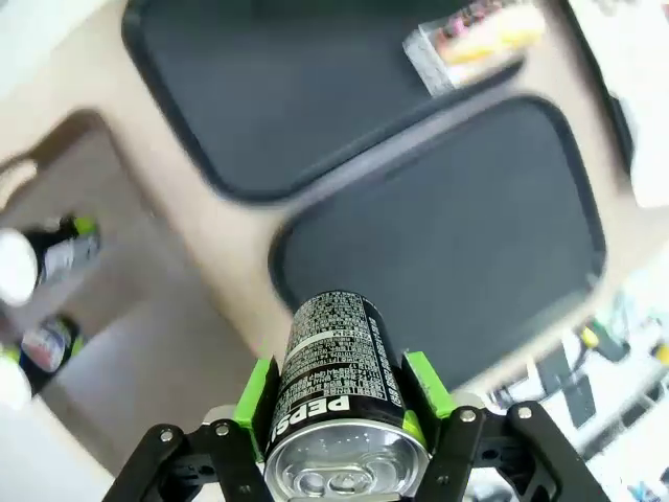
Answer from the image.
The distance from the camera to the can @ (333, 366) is 4.5 in.
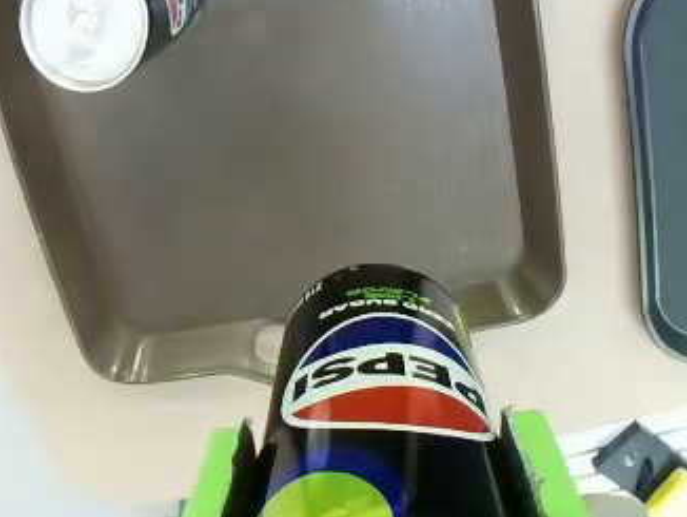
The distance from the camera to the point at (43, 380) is 19.0 in.
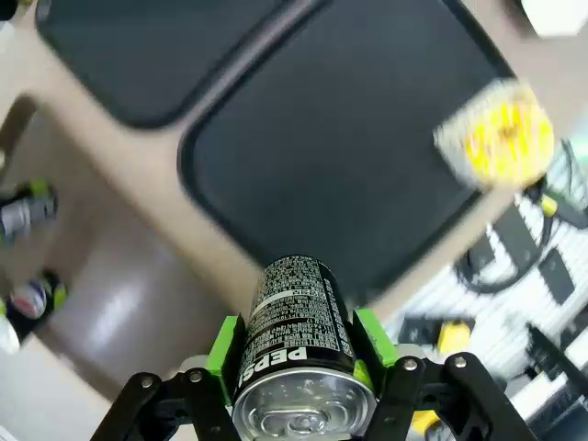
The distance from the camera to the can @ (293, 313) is 4.9 in.
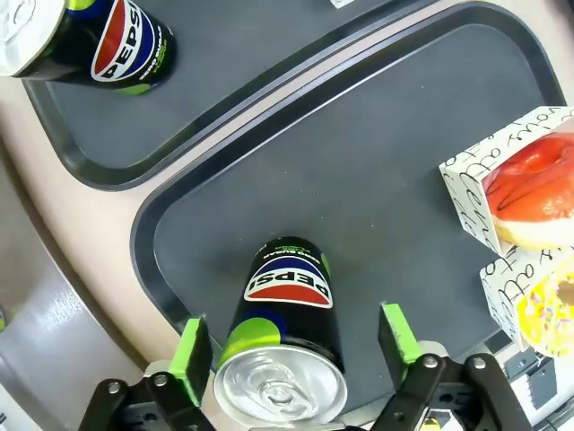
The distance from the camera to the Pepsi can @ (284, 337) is 4.2 in.
